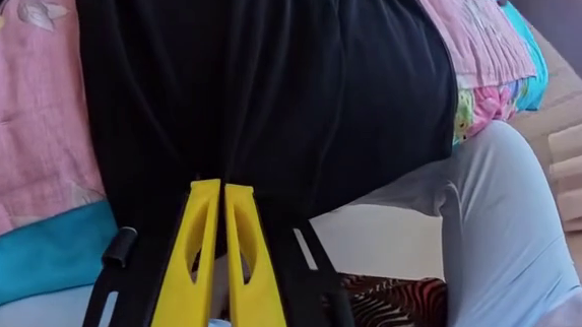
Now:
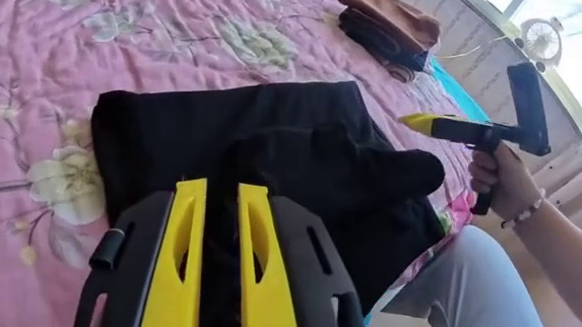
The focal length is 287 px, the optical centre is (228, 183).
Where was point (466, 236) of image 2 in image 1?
[494, 126]
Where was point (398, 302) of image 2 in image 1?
[409, 187]
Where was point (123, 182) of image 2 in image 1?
out of view
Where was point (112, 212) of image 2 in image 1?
out of view
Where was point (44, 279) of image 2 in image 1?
[4, 40]
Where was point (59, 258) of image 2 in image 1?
[23, 22]
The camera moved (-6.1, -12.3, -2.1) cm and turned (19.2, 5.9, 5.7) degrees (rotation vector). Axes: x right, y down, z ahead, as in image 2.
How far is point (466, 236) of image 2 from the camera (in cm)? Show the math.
Same point in image 1: (494, 126)
Lens distortion: too large to triangulate
Estimated depth ≈ 48.6 cm
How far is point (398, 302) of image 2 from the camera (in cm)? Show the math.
Same point in image 1: (409, 187)
Lens distortion: too large to triangulate
Estimated depth ≈ 58.0 cm
